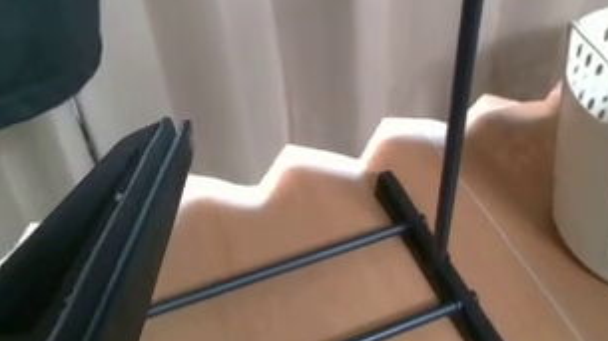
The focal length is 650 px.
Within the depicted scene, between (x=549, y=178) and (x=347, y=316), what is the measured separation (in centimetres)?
46.2

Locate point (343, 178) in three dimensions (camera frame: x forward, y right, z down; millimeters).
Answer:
(1162, 72, 13)

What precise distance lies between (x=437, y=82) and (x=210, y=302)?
0.543 metres

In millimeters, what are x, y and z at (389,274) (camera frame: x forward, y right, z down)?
(998, 133, 159)

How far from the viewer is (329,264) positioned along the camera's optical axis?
102.2 centimetres

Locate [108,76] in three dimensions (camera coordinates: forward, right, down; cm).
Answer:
(88.9, -25.5, -12.5)

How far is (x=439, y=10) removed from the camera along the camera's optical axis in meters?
1.050

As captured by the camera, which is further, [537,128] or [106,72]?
[537,128]

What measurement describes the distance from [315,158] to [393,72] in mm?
206

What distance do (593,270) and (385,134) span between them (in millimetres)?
449

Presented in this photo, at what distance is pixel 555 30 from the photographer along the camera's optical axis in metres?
1.141

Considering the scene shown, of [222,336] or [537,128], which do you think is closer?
[222,336]

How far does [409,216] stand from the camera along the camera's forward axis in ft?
3.410

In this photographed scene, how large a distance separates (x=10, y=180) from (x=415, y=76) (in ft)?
2.176

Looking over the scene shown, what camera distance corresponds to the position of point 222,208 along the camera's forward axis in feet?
3.690

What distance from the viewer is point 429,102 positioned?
3.903ft

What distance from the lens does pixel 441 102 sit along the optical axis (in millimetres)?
1187

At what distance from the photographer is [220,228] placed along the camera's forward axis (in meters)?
1.090

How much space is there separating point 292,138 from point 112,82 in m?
0.358

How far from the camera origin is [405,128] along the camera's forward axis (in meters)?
1.223
